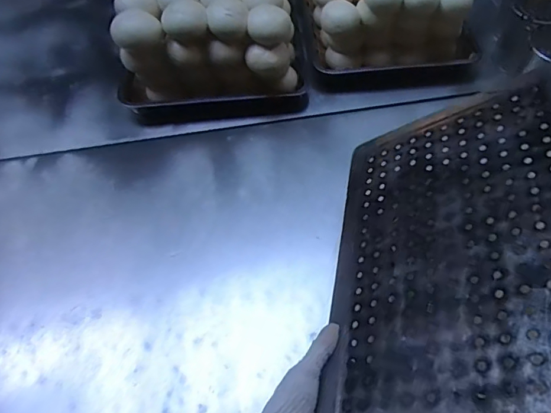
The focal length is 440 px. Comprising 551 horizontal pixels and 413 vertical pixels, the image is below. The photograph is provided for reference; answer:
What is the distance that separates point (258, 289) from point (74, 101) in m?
0.645

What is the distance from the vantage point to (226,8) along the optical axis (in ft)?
2.859

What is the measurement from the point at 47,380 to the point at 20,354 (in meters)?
0.062

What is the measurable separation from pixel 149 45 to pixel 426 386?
0.817 metres

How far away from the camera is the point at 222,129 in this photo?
970 millimetres

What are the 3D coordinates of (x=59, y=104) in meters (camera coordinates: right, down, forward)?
(-0.464, -0.223, 1.083)

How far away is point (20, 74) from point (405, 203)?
3.209 feet

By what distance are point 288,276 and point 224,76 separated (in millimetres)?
467

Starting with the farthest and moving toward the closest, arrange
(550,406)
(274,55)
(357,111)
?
1. (357,111)
2. (274,55)
3. (550,406)

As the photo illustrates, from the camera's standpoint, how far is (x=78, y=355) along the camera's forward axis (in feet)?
2.393

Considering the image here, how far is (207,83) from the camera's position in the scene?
995mm

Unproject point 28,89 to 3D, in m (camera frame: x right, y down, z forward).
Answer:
(-0.532, -0.257, 1.097)

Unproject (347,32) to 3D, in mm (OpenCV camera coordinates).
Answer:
(166, -390, 989)

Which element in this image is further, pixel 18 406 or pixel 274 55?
pixel 274 55

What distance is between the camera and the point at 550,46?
3.011 feet

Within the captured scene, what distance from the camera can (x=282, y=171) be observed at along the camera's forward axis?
2.903 ft

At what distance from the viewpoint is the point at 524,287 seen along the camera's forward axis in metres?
0.397

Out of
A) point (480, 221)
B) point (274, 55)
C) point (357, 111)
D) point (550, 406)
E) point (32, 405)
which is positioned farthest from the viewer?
point (357, 111)

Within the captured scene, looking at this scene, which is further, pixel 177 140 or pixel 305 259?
pixel 177 140

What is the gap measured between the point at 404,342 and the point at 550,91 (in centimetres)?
35.9

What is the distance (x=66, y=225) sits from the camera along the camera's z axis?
32.50 inches

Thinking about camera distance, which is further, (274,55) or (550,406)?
(274,55)

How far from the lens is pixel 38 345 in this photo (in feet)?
2.451
